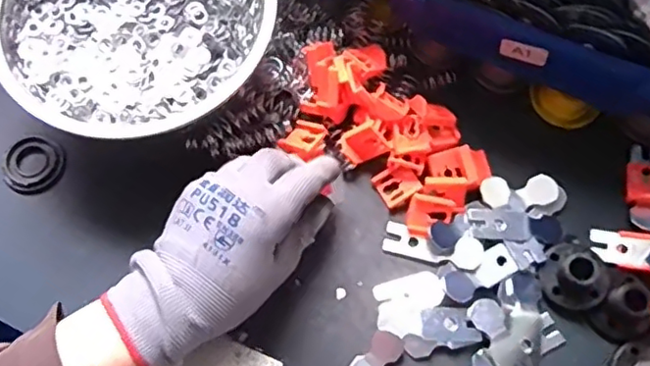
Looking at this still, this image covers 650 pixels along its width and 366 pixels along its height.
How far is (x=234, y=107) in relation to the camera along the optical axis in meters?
0.42

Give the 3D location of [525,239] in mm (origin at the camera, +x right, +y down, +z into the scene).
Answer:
(133, 37, 406)

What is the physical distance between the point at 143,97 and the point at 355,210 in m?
0.16

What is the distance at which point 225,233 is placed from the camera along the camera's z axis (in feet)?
1.06

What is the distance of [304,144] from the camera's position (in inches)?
16.17

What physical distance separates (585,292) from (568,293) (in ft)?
0.03

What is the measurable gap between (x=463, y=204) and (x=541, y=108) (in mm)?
96

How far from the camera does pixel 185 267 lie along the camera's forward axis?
32.8 centimetres

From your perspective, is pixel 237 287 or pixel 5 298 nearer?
pixel 237 287

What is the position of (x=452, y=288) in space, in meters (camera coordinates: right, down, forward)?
(0.082, 0.068, 0.392)

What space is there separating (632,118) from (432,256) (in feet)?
0.57

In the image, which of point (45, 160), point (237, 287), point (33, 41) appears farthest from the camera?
point (45, 160)

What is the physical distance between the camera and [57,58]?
0.38m

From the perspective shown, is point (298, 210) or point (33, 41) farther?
point (33, 41)

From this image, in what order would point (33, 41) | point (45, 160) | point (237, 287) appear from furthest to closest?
point (45, 160), point (33, 41), point (237, 287)

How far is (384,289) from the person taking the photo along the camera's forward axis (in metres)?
0.40

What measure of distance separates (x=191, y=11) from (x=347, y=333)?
23.8cm

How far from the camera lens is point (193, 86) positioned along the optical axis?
0.37m

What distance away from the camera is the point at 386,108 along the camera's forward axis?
410mm

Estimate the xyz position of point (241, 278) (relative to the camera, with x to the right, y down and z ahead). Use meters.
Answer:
(-0.047, 0.052, 0.329)

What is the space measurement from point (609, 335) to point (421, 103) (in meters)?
0.19

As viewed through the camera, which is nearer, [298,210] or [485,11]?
[298,210]

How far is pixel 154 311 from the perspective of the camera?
325mm
